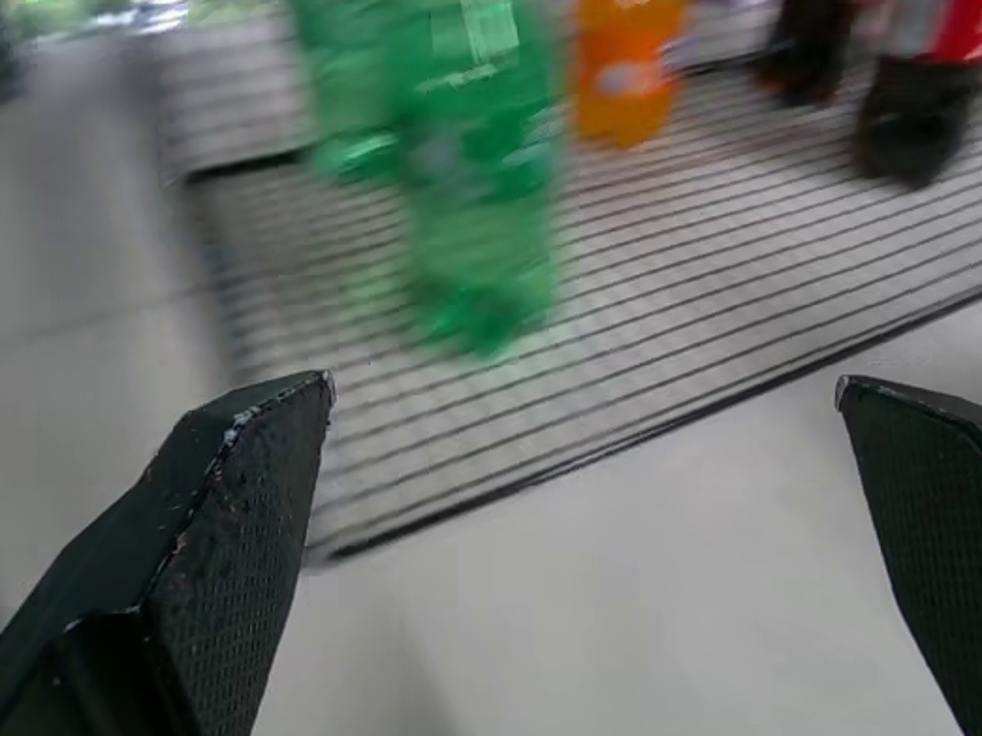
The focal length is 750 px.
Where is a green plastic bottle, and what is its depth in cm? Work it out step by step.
Pixel: (484, 123)
Edges: (407, 142), (557, 142)
Size in the image = 557 - 407 = 150 px
True size: about 4.7 cm
Distance = focal length * true size / size in the image = 750 * 4.7 / 150 = 23.5 cm
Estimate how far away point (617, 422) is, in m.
0.248
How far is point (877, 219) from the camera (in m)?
0.349
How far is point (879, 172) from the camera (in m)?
0.365
